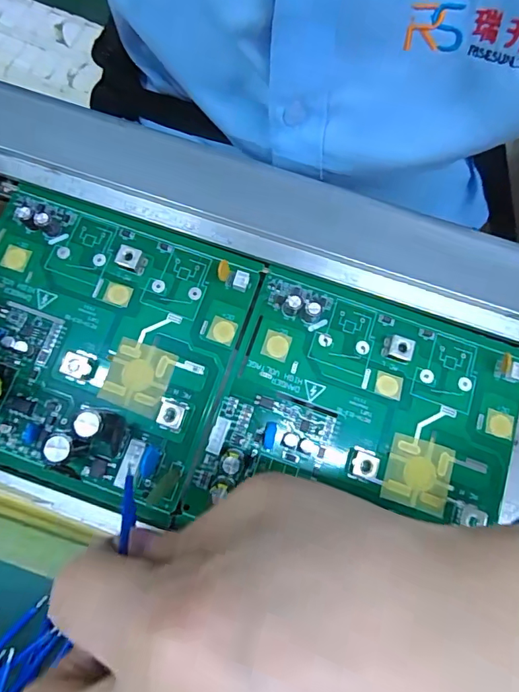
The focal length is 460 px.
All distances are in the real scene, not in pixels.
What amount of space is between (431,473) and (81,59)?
0.88 meters

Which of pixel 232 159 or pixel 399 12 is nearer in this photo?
pixel 399 12

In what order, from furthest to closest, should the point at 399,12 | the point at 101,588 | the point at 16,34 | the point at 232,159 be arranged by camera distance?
the point at 16,34
the point at 232,159
the point at 399,12
the point at 101,588

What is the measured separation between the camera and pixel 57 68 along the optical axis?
757mm

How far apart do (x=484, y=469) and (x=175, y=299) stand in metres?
0.16

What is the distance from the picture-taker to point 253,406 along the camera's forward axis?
0.690 feet

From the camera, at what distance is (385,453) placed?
0.688ft

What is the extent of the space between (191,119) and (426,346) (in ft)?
1.03

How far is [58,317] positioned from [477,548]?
18.6 centimetres

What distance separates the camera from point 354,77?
19.6 cm

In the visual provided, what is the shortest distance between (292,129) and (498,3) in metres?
0.10

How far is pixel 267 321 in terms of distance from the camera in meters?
0.22

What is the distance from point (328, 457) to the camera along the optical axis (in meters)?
0.21

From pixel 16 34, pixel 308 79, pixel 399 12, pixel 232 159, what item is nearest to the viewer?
pixel 399 12

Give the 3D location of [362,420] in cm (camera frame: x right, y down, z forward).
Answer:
(4.6, 3.2, 21.2)

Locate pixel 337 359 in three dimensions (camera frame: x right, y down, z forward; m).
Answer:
(0.036, 0.005, 0.216)

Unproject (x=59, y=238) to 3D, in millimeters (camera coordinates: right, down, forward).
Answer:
(-98, -53, 219)

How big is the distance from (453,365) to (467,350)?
0.01 m

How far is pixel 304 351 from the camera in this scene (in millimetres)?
216

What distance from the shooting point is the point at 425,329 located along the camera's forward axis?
21.9 centimetres

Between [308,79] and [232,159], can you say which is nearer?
[308,79]

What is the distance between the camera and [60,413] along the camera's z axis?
0.681ft

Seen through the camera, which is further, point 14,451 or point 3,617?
point 14,451
